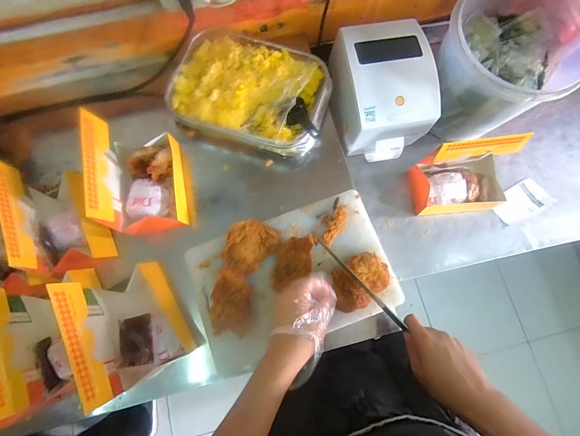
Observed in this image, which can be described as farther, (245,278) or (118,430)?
(118,430)

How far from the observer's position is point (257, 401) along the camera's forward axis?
34.3 cm

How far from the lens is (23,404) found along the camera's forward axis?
394mm

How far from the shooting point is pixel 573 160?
0.70 m

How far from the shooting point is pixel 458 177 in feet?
2.09

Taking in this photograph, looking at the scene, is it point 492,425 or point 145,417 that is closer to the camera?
point 492,425

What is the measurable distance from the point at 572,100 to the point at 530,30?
0.27 meters

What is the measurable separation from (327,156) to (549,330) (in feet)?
4.53

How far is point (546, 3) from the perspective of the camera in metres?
0.58

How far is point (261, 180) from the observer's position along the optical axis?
60.3 cm

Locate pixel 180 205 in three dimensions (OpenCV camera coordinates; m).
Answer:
(-0.205, -0.024, 0.552)

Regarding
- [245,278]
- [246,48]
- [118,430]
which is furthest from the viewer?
[118,430]

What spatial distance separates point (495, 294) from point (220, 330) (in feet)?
4.41

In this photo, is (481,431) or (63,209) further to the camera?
(63,209)

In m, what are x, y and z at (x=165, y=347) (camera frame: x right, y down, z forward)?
(-0.204, 0.213, 0.483)

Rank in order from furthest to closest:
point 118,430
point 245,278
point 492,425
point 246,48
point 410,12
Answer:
point 118,430
point 410,12
point 246,48
point 245,278
point 492,425

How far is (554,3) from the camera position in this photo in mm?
572

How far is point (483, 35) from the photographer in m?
0.58

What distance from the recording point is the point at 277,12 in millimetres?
604

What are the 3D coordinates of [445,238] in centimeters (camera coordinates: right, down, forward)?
(34.4, 4.6, 65.0)

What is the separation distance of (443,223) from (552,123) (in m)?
0.39

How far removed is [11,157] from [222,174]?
1.461ft

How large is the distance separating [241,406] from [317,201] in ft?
1.19
